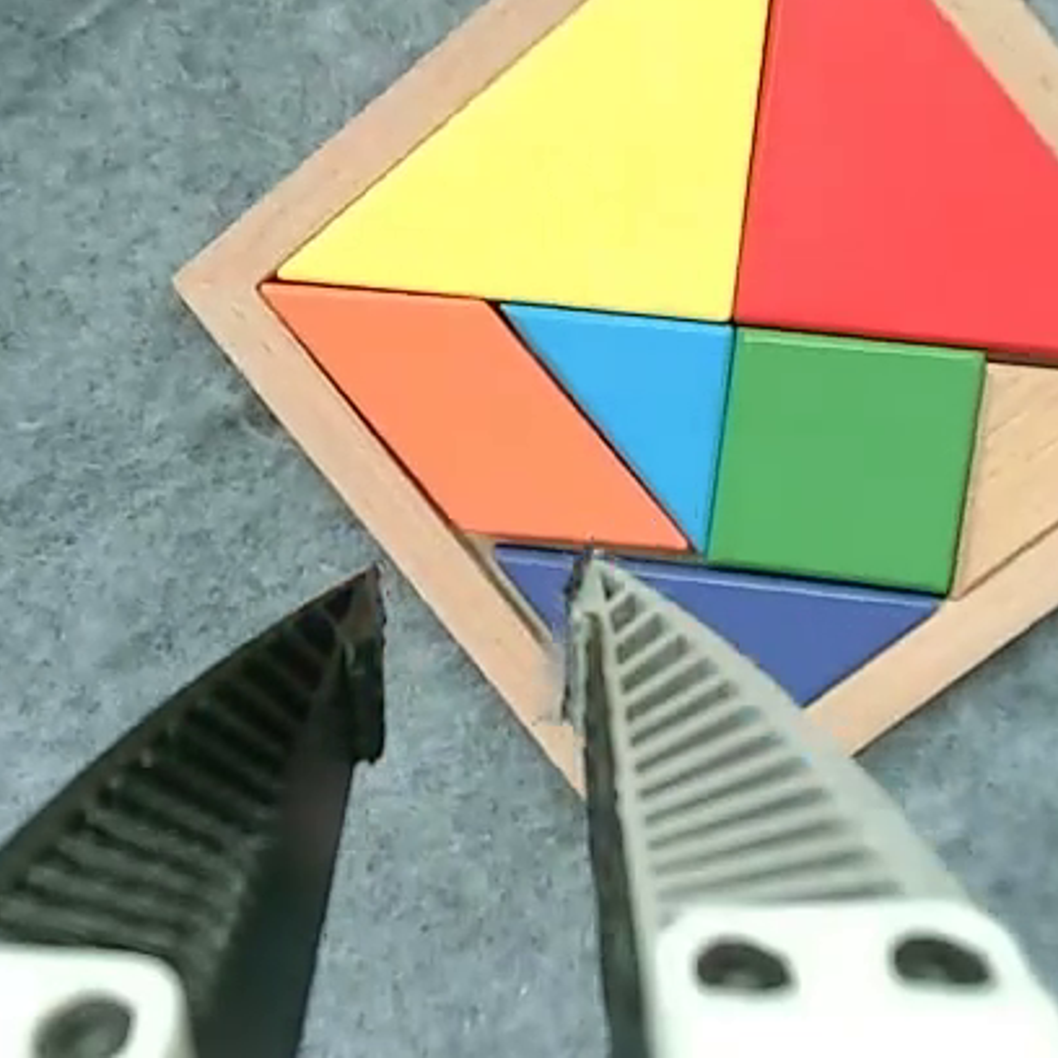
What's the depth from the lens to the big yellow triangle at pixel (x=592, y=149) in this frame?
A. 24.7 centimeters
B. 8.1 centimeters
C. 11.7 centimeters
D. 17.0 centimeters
D
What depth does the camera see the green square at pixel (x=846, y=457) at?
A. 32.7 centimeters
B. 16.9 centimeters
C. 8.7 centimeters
B
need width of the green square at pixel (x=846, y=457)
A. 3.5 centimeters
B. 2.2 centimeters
A
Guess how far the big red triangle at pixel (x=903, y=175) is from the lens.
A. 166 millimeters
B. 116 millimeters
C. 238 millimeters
A
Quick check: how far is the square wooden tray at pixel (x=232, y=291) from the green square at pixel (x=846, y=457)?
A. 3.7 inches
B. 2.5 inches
A
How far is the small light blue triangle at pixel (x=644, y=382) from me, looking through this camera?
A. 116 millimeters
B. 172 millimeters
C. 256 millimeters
B
